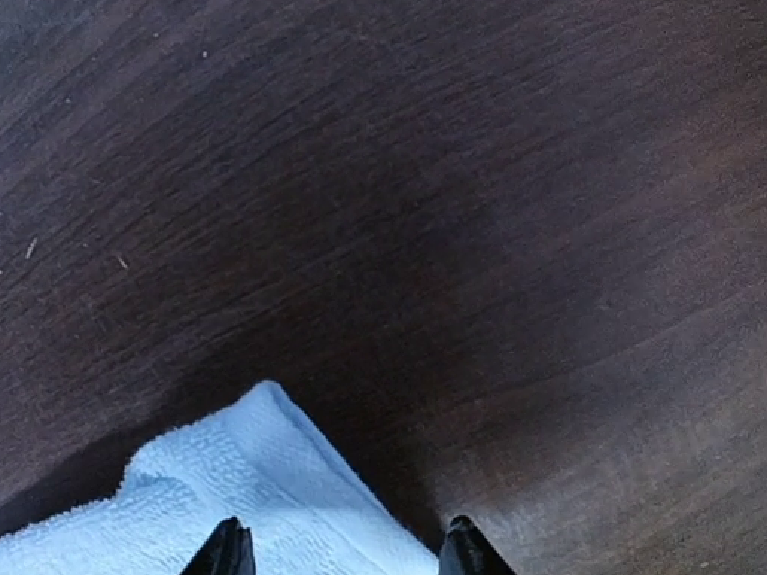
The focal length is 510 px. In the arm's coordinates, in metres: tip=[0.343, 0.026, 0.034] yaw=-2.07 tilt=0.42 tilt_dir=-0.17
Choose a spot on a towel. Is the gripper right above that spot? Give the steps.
Towel: pixel (340, 569)
Going straight down, the gripper lands at: (353, 510)
Offset right in the picture ≈ -0.004 m
Offset up in the picture ≈ -0.018 m
Picture right, in the arm's axes = (cos(yaw), sin(yaw)) = (cos(-2.07), sin(-2.07)) = (-0.479, -0.878)
Picture up, in the arm's axes = (-sin(yaw), cos(yaw)) = (0.878, -0.479)
Move = offset right × picture right + offset up × picture up = -0.004 × (-0.479, -0.878) + (-0.018) × (0.878, -0.479) = (-0.014, 0.012) m
New position = tip + move = (0.343, 0.026) + (-0.014, 0.012) = (0.329, 0.038) m
Distance to move = √((-0.014)² + 0.012²) = 0.018 m
Lined up (within 0.02 m)? 0.018 < 0.02, so yes
